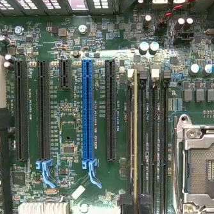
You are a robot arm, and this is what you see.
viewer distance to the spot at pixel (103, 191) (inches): 9.1
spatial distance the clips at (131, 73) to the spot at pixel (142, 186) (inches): 4.0
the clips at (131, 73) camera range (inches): 8.5
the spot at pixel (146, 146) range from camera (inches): 9.0
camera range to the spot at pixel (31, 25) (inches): 9.5
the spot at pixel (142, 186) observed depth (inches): 8.9
